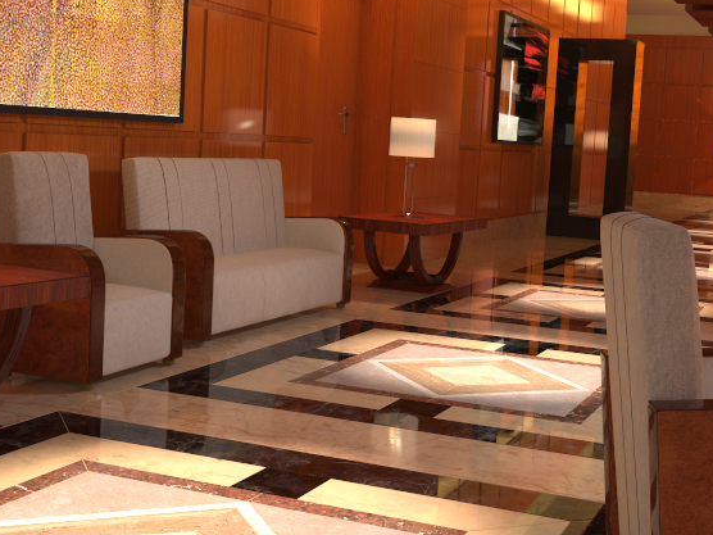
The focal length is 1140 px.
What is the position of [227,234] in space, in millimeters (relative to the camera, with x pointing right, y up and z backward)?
(-752, 197, -6705)

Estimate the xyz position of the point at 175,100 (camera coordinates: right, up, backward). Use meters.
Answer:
(-1.05, 0.97, -6.64)

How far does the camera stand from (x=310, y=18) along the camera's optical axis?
27.0 ft

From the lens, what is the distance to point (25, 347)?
191 inches

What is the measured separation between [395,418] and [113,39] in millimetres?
2754

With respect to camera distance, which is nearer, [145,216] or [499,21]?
[145,216]

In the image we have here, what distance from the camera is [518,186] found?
537 inches

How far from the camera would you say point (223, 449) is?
4.03 m

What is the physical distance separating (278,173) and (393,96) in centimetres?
279

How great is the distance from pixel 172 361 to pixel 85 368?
0.68m

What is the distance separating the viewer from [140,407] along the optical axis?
15.0 feet

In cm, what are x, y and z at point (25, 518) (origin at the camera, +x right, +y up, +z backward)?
(-92, -70, -325)

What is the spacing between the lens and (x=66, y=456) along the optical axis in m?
3.87

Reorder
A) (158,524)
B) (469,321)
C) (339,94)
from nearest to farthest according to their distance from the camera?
(158,524)
(469,321)
(339,94)

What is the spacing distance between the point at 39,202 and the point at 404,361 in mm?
1938

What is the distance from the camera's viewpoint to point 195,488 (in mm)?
3589

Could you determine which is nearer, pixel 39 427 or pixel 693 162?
pixel 39 427

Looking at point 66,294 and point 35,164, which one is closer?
point 66,294

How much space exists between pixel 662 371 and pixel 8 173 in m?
3.31

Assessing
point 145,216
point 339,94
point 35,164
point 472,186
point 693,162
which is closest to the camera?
point 35,164

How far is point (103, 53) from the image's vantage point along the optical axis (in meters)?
5.99

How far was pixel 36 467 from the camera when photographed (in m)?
3.73

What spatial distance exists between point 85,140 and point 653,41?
20885 mm
